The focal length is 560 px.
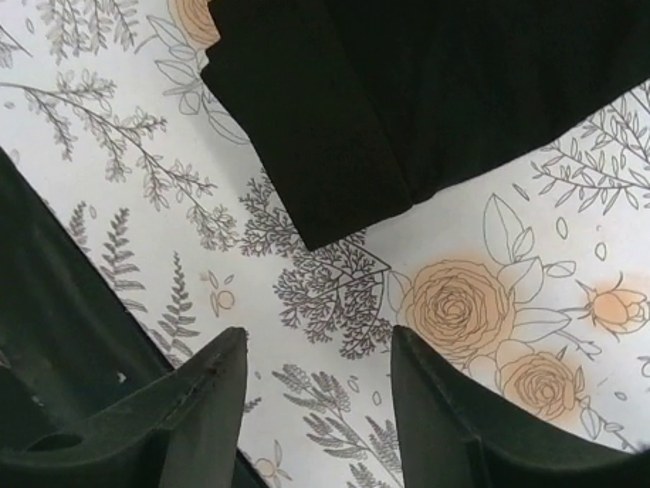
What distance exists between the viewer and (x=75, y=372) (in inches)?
9.64

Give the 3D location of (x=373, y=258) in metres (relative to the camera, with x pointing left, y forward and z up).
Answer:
(-0.018, 0.211, -0.006)

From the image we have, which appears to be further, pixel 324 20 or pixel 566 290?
pixel 566 290

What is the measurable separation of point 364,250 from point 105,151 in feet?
0.373

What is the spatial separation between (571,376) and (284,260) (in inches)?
4.52

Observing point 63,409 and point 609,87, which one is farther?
point 63,409

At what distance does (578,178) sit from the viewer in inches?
7.59

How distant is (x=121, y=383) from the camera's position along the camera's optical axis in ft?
0.790

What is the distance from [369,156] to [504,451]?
12.0cm

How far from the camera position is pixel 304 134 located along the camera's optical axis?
0.572 ft

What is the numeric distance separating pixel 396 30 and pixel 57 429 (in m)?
0.222

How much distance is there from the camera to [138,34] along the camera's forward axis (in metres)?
0.221

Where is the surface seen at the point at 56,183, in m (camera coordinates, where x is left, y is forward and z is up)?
(0.114, 0.236, 0.025)

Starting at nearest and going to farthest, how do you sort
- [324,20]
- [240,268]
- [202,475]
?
[202,475], [324,20], [240,268]

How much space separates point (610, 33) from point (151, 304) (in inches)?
7.62

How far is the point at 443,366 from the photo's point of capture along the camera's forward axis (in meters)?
0.111

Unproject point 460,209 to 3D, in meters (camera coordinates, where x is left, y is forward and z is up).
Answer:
(-0.049, 0.202, 0.012)

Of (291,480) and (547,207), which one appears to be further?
(291,480)

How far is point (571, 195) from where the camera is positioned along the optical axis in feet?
0.636

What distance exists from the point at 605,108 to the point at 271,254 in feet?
0.424

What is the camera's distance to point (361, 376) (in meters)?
0.217

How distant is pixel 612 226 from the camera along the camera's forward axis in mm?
192

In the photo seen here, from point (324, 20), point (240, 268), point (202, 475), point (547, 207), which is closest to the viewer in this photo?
point (202, 475)
